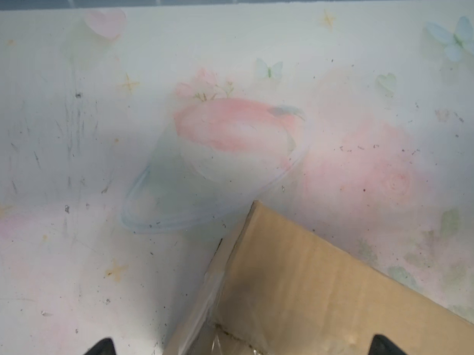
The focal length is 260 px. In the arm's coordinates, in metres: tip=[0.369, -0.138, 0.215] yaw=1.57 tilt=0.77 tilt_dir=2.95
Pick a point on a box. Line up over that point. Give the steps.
Box: at (269, 342)
Where the gripper would land: (225, 332)
Gap right in the image ~ 0.022 m
Gap up in the image ~ -0.005 m
Image right, in the arm's axes = (cos(yaw), sin(yaw)) = (cos(1.57), sin(1.57)) = (0.001, 1.000)
Image up, in the arm's axes = (-sin(yaw), cos(yaw)) = (-1.000, 0.001)
Move = gap right * image right + gap up * image up = 0.022 * (0.001, 1.000) + (-0.005) * (-1.000, 0.001) = (0.005, 0.022) m
New position = tip + move = (0.369, -0.138) + (0.005, 0.022) = (0.374, -0.116) m
Distance to move = sqrt(0.005**2 + 0.022**2) = 0.023 m
Lined up already (within 0.02 m)? 0.023 >= 0.02, so no
